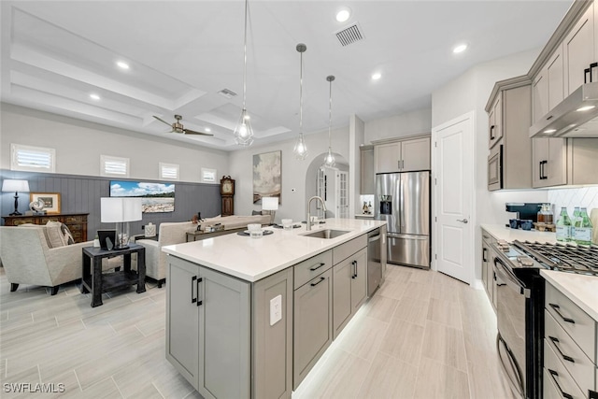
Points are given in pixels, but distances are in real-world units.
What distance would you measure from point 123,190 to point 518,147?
777 centimetres

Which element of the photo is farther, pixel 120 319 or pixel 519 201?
pixel 519 201

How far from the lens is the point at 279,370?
1154 millimetres

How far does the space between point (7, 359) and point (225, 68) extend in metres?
3.70

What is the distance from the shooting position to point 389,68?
123 inches

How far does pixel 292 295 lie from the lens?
125cm

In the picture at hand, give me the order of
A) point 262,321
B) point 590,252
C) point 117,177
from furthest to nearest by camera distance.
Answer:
point 117,177, point 590,252, point 262,321

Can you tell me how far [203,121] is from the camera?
17.5 feet

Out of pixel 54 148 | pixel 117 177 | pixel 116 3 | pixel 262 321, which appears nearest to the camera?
pixel 262 321

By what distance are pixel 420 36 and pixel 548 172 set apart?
6.41ft

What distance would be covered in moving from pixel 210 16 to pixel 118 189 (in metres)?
5.31

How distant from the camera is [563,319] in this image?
0.94 m

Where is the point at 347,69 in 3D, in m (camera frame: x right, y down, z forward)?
(0.72, -1.94, 3.14)

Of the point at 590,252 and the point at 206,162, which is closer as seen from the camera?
the point at 590,252

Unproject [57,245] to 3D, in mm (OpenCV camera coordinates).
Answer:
(-3280, 622, 2852)

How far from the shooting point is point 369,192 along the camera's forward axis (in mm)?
4777

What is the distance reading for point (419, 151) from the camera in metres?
3.98

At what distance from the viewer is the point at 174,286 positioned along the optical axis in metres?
1.44

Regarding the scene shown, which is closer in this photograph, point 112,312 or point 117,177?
point 112,312

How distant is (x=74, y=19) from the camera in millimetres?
2221

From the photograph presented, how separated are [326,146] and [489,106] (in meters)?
3.69

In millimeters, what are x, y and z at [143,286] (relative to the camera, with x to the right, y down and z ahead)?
(-2130, 1190, 2875)

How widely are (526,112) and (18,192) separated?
26.6ft
